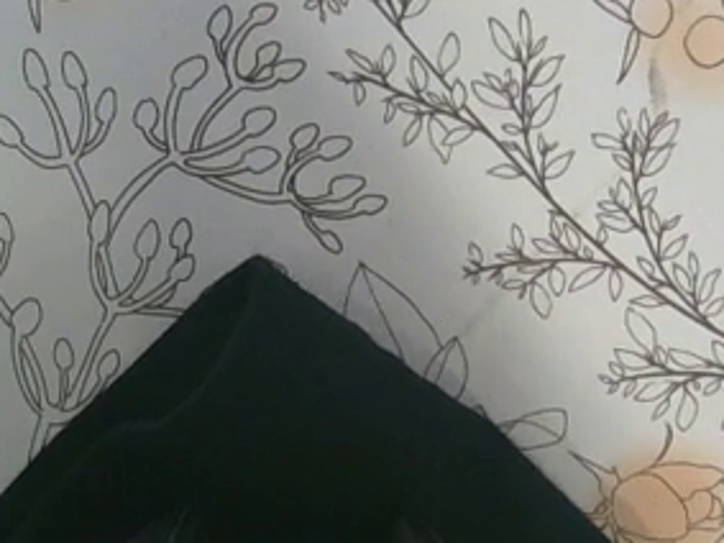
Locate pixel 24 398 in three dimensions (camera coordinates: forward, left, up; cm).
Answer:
(14.5, 5.0, -1.9)

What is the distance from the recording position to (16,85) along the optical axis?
14.1 cm

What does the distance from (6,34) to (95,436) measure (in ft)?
0.190

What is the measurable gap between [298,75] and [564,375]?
2.25 inches

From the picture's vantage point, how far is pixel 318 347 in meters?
0.145

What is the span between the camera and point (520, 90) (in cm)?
14.5

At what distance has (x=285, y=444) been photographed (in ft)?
0.477

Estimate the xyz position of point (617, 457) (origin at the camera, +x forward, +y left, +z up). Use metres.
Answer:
(0.151, -0.038, -0.028)

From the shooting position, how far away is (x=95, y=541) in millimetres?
146

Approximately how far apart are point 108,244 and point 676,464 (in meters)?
0.090

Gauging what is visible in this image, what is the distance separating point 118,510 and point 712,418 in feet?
0.294

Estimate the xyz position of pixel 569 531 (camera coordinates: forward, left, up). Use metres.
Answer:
(0.149, -0.031, -0.039)

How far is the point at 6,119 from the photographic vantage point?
0.464ft

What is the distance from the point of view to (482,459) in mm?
148

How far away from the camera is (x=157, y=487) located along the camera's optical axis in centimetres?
14.6

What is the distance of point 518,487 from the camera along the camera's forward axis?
0.487ft

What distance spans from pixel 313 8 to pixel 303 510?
0.071 metres
